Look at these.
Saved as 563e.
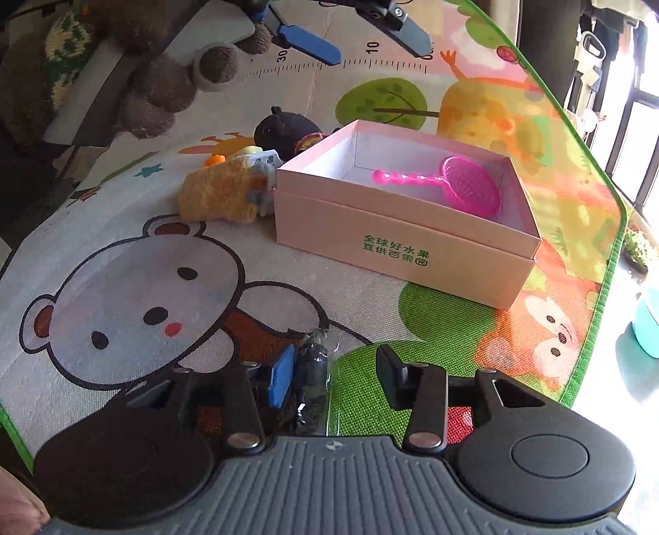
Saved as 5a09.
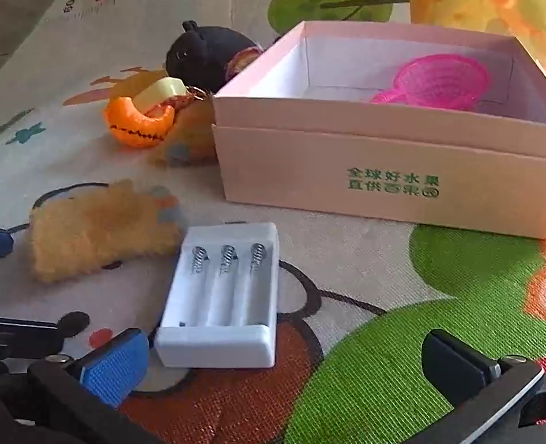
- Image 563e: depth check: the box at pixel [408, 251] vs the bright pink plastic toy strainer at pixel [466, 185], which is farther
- The bright pink plastic toy strainer is more distant.
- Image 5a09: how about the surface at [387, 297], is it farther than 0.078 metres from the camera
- yes
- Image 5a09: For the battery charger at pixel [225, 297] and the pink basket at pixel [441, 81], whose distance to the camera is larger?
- The pink basket is the farther one.
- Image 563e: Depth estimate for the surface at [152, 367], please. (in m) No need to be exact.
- Close to 0.16 metres.
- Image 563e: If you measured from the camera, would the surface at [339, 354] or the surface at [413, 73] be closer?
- The surface at [339, 354], by the look of it.
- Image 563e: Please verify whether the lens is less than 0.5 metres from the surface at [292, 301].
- yes
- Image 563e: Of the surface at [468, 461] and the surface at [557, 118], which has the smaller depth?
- The surface at [468, 461], it seems.
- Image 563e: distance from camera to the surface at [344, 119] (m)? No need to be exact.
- I'd estimate 0.49 metres.
